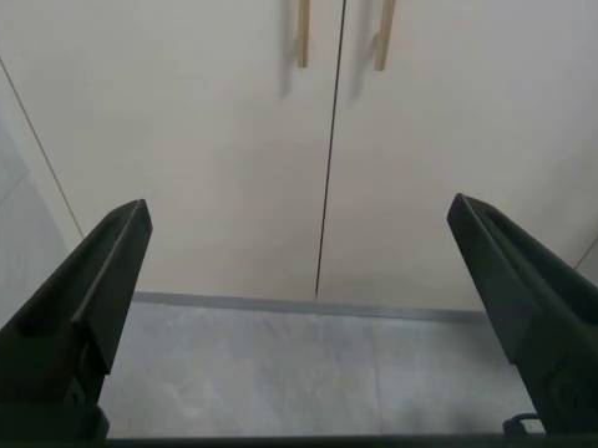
is pixel column 20, row 245 behind pixel column 508, row 29 depth-wise
Answer: Yes
does the camera sit more than 30 centimetres from pixel column 417, row 21
Answer: Yes
Work out how far pixel column 566, row 93 is from pixel column 20, row 245. (Unit: centimeters) Write numbers in words.
Answer: Seventy-two centimetres
depth of pixel column 566, row 93
(Unit: centimeters) Write numbers in words.
Answer: Forty-six centimetres
For this image, determine the depth of pixel column 212, row 295. (Unit: centimeters) Write numbers in words.
Answer: Seventy-three centimetres
What distance separates pixel column 196, row 117 from the camera (centimeters)? Write numbers in words.
Answer: Forty-nine centimetres
